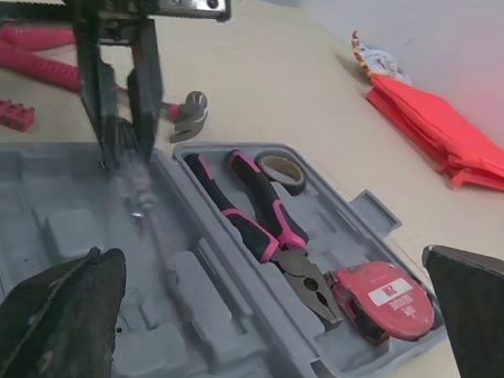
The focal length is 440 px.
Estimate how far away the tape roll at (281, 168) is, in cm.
35.5
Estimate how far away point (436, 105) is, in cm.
65.3
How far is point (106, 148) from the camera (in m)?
0.24
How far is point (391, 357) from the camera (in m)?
0.23
